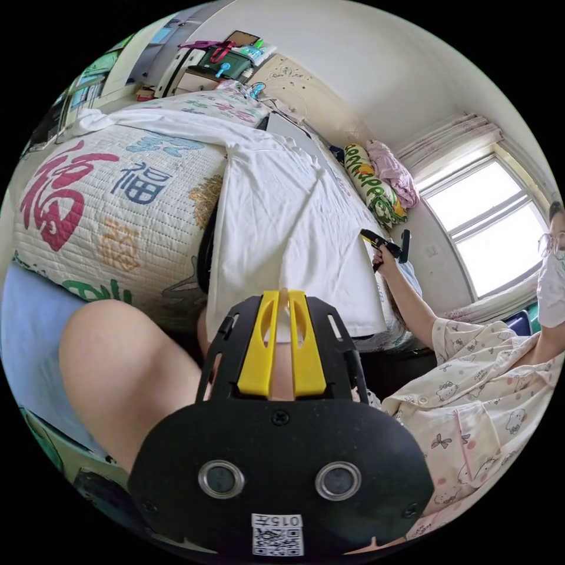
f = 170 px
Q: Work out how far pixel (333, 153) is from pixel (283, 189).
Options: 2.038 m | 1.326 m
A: 2.038 m
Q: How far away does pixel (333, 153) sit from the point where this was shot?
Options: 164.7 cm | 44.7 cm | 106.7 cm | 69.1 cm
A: 164.7 cm
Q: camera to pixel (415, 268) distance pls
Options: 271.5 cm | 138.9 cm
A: 138.9 cm
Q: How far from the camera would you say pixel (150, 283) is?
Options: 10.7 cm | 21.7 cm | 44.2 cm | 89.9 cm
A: 21.7 cm
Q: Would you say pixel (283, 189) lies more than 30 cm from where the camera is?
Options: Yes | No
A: Yes
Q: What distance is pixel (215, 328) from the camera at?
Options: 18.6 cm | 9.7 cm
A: 18.6 cm
